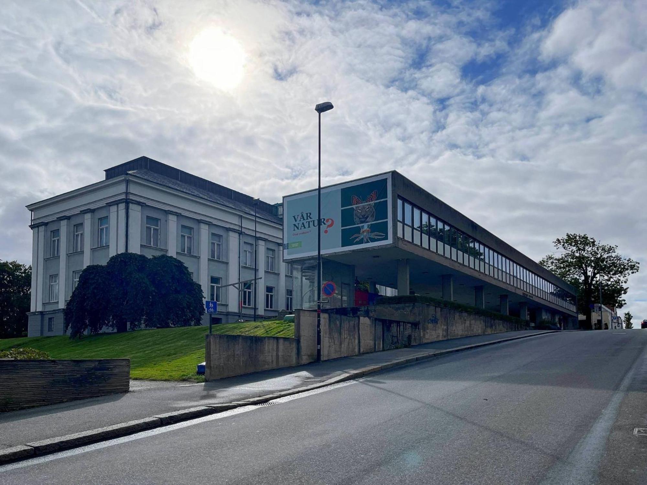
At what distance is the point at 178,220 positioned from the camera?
53.0 meters

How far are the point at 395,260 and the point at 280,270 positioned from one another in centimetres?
2953

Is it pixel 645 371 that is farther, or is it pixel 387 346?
pixel 387 346

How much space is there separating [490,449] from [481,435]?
0.83 metres

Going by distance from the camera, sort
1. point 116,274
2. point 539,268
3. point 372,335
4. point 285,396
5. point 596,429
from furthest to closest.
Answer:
point 539,268 > point 116,274 > point 372,335 > point 285,396 > point 596,429

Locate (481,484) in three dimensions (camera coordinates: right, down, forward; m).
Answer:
(1.58, 2.42, 6.36)

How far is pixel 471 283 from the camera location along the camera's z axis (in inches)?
1940

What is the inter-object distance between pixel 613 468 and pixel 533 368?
10505mm

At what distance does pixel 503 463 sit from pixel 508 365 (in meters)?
11.4

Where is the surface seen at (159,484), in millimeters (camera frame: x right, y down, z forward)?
(-1676, 2478, 6512)

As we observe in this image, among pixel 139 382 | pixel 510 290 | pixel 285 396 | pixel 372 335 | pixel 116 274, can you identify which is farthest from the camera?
pixel 510 290

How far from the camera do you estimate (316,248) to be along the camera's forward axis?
1451 inches

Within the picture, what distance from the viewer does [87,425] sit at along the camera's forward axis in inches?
390

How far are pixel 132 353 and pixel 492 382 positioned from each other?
19377 millimetres

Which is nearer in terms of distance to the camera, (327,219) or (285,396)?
(285,396)

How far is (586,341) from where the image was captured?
28.0 m

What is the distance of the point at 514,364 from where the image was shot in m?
18.4

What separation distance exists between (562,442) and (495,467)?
168 cm

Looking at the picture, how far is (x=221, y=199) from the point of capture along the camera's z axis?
6188 centimetres

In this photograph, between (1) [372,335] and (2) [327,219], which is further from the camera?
(2) [327,219]

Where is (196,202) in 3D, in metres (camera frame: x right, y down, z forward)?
(-10.89, -3.43, 54.50)

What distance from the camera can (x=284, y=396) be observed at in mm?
13859

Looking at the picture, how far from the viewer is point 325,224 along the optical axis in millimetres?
36531
